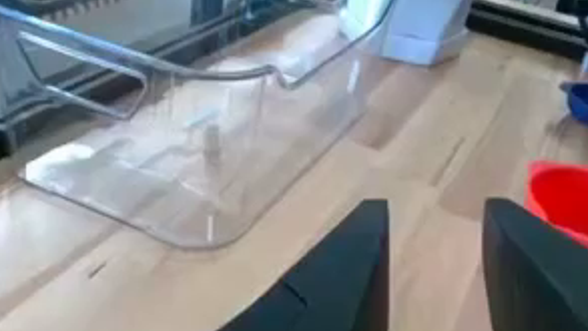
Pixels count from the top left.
Need the closer of the spot at pixel (25, 127) and the spot at pixel (452, 7) to the camera. Answer: the spot at pixel (25, 127)
Which one is farther, camera-wise: the spot at pixel (564, 265) or the spot at pixel (308, 185)? Answer: the spot at pixel (308, 185)
Which is closest to the camera between the spot at pixel (71, 169) and the spot at pixel (191, 131)? Answer: the spot at pixel (191, 131)
How far from the camera would you say the spot at pixel (382, 195) is (m)? Answer: 0.418 m
I'm wondering how far the spot at pixel (71, 169) is from the spot at pixel (308, 185). Give it in m. Answer: 0.138 m
